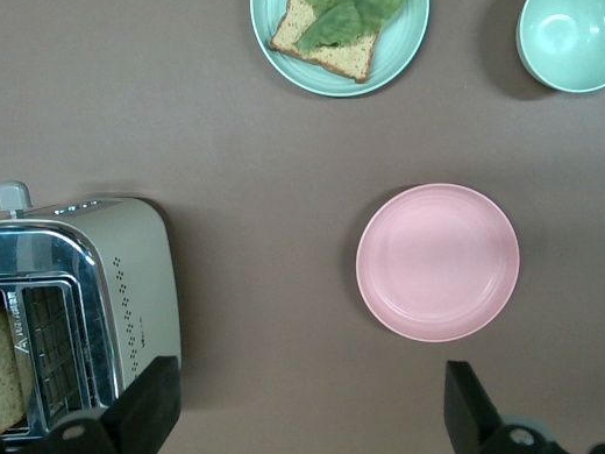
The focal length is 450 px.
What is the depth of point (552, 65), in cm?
51.8
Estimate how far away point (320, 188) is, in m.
0.554
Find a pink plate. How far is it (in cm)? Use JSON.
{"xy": [436, 262], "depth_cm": 56.8}
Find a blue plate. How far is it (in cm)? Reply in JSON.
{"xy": [400, 37], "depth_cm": 51.4}
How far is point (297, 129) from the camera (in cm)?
54.2
